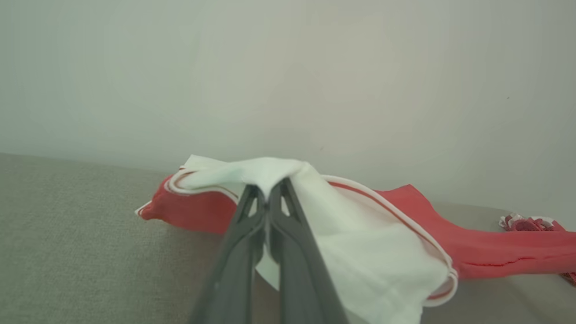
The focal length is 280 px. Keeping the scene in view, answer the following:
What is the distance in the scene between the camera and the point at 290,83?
516 mm

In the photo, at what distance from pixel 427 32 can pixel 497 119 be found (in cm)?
29.8

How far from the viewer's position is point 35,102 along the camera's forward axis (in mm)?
423

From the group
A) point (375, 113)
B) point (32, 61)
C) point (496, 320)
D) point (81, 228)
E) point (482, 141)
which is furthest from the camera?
point (482, 141)

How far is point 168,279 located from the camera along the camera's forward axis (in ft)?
0.757

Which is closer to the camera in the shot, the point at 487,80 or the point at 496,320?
the point at 496,320

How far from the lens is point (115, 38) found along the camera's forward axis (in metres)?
0.416

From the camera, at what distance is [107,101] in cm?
45.3

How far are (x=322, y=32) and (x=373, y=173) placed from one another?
1.084ft

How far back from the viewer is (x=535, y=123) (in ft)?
2.318

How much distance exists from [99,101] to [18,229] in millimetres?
282

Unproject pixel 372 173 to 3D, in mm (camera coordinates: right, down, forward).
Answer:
(191, 26, 659)

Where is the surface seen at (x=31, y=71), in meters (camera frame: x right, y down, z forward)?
(-0.404, -0.145, 0.403)

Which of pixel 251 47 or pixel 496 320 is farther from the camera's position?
pixel 251 47

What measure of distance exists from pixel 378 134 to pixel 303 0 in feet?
0.996

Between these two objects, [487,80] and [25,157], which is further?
[487,80]

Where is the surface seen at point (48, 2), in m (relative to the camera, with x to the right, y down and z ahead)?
(-0.345, -0.233, 0.373)

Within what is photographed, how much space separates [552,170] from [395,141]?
531mm

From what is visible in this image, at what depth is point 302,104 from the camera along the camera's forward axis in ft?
1.776

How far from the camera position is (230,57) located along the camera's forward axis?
1.549ft

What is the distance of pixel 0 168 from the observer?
0.299 m

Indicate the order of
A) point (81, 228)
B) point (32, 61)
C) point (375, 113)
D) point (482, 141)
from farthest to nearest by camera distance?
point (482, 141), point (375, 113), point (32, 61), point (81, 228)

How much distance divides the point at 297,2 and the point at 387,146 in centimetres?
34.8
